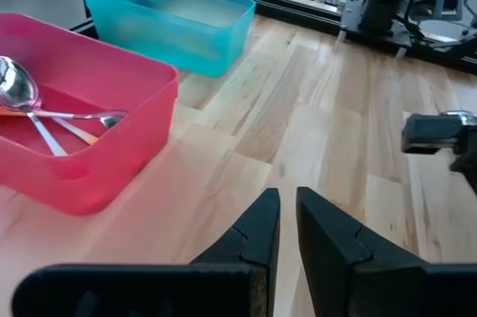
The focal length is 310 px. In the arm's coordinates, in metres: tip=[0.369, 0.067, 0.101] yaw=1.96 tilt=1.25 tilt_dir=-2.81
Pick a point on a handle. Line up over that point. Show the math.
Handle: at (47, 138)
Where the gripper would land: below the picture
Gap right in the picture ≈ -0.171 m
Gap up in the picture ≈ 0.124 m
Picture right, in the arm's axes = (cos(yaw), sin(yaw)) = (cos(1.96), sin(1.96)) = (-0.379, 0.925)
Picture up, in the arm's axes = (-sin(yaw), cos(yaw)) = (-0.925, -0.379)
Move = gap right × picture right + gap up × picture up = -0.171 × (-0.379, 0.925) + 0.124 × (-0.925, -0.379) = (-0.050, -0.205) m
Target = tip + move = (0.369, 0.067) + (-0.050, -0.205) = (0.319, -0.138) m
Length of the move = √((-0.050)² + (-0.205)²) = 0.211 m
Lined up before moving (within 0.02 m)? 0.211 ≥ 0.02, so no
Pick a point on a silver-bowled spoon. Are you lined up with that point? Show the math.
Silver-bowled spoon: at (9, 85)
Where the gripper would land: below the picture
Gap right in the picture ≈ -0.214 m
Gap up in the picture ≈ 0.159 m
Picture right, in the arm's axes = (cos(yaw), sin(yaw)) = (cos(1.96), sin(1.96)) = (-0.379, 0.925)
Picture up, in the arm's axes = (-sin(yaw), cos(yaw)) = (-0.925, -0.379)
Move = gap right × picture right + gap up × picture up = -0.214 × (-0.379, 0.925) + 0.159 × (-0.925, -0.379) = (-0.066, -0.258) m
Target = tip + move = (0.369, 0.067) + (-0.066, -0.258) = (0.303, -0.191) m
Length of the move = √((-0.066)² + (-0.258)²) = 0.266 m
Lined up (within 0.02 m)? 0.266 ≥ 0.02, so no
